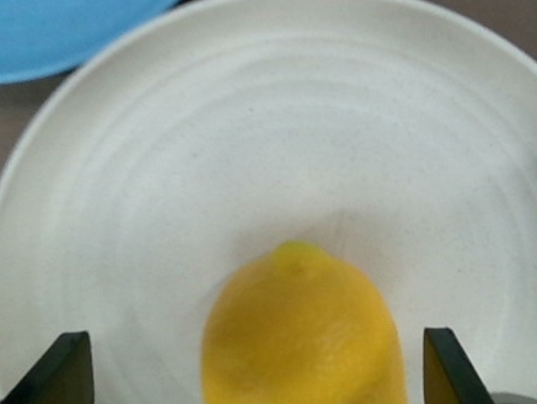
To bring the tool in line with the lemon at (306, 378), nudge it right.
